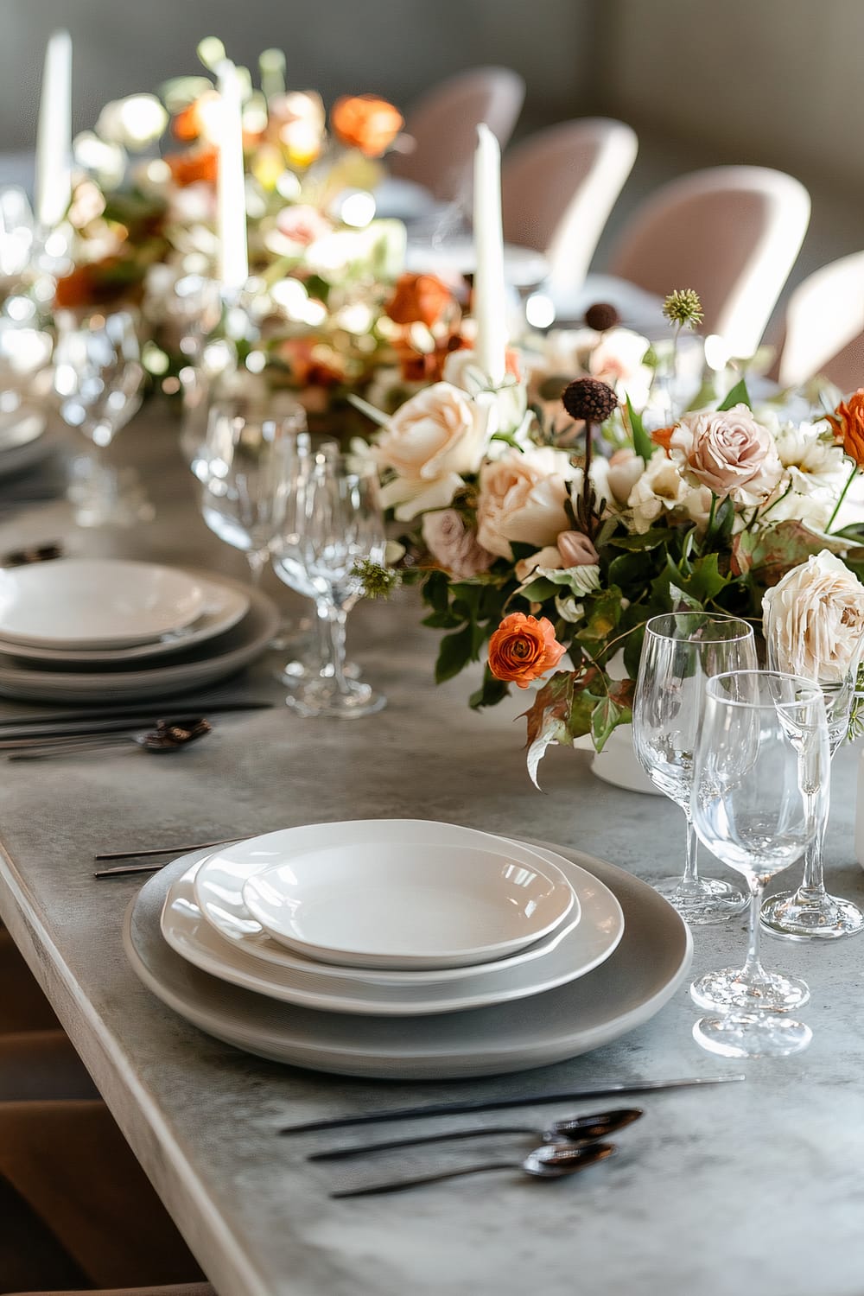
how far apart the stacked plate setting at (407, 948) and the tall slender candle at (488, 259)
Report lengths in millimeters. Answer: about 648mm
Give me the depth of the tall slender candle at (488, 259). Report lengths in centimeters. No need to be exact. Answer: about 174cm
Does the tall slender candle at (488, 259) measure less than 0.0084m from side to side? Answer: nope
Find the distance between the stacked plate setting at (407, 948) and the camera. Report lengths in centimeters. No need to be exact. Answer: about 129cm
